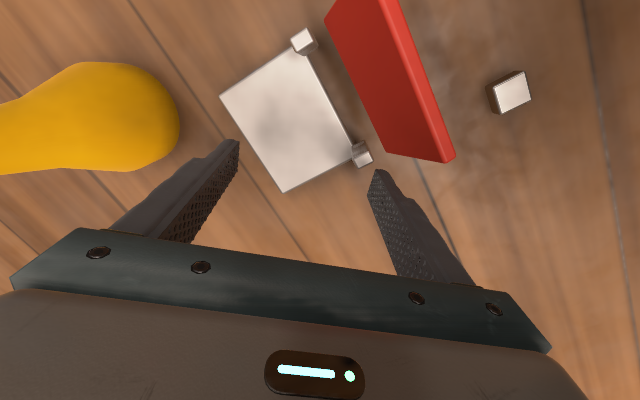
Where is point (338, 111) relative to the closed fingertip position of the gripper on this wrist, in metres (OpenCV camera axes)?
(0.026, -0.052, 0.024)

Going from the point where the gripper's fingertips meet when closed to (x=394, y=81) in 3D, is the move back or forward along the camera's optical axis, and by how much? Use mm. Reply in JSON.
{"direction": "back", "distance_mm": 76}

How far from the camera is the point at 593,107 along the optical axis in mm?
216

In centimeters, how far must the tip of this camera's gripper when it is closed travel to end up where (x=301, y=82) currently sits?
6.8

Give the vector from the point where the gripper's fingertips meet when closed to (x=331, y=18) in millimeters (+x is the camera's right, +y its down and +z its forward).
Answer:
(16, -77, -56)

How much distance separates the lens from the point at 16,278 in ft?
0.184

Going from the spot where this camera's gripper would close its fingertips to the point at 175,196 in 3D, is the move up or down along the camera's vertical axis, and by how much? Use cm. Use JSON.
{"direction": "down", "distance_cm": 2.1}

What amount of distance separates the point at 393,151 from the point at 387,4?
86 millimetres

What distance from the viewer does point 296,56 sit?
204 mm

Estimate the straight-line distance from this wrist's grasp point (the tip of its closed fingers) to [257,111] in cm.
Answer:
6.6

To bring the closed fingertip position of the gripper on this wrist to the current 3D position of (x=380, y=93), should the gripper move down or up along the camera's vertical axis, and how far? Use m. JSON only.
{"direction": "up", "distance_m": 0.035}

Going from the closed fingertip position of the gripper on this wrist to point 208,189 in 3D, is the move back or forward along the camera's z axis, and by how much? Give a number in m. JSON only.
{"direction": "back", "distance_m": 0.069}

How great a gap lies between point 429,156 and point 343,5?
85mm

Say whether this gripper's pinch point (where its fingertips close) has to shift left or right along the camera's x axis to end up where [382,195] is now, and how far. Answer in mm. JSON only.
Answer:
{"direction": "right", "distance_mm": 51}

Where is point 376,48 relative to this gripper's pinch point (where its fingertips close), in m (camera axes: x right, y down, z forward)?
(0.037, -0.048, -0.078)

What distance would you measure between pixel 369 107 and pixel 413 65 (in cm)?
5.7

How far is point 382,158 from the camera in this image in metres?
0.245

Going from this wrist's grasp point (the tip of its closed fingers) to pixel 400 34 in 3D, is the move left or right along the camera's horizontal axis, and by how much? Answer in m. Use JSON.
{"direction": "right", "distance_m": 0.043}

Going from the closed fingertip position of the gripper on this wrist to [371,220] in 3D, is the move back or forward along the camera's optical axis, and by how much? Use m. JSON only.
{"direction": "forward", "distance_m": 0.065}

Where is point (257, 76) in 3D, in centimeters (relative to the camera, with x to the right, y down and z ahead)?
(-4.8, -9.6, 21.2)
